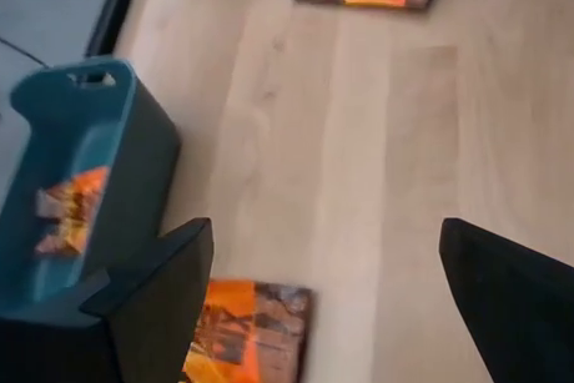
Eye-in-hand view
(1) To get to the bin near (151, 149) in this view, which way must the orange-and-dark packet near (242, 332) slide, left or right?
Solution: left
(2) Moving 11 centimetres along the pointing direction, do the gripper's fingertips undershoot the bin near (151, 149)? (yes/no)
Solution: yes
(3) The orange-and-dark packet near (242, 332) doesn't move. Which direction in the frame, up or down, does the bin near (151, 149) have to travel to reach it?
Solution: down
